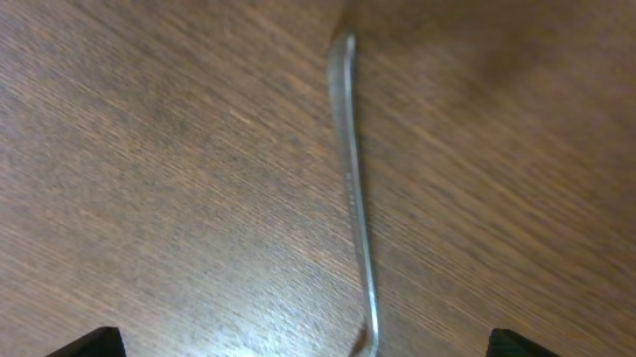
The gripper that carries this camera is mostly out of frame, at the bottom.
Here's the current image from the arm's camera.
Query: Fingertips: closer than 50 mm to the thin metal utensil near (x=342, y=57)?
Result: No.
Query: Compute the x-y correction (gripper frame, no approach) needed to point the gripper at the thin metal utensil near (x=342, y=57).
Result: Right: 14 mm and up: 64 mm.
